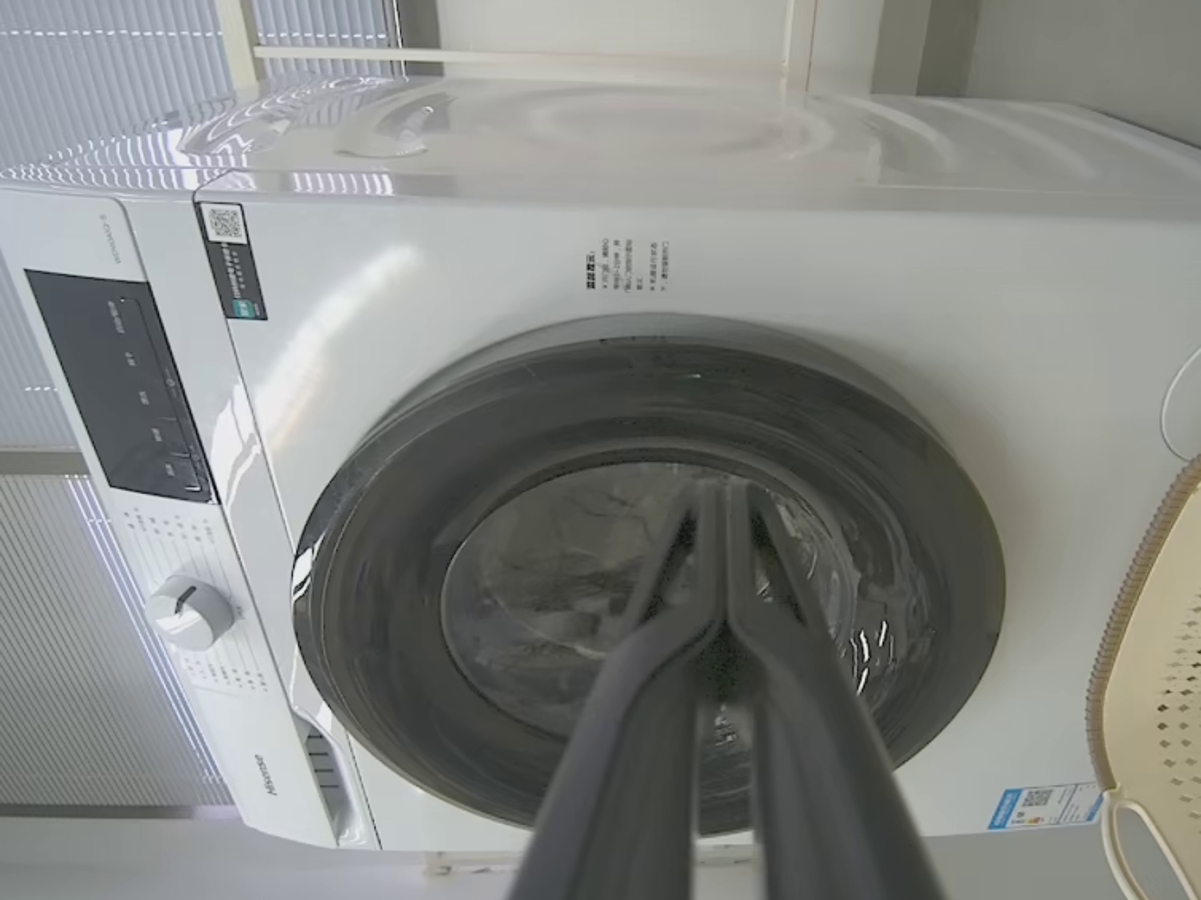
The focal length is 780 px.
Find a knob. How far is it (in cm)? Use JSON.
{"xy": [187, 606], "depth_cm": 54.0}
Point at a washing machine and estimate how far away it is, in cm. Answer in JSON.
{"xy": [442, 311], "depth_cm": 44.4}
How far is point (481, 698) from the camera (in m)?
0.598
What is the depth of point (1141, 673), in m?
0.553
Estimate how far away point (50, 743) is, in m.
2.002
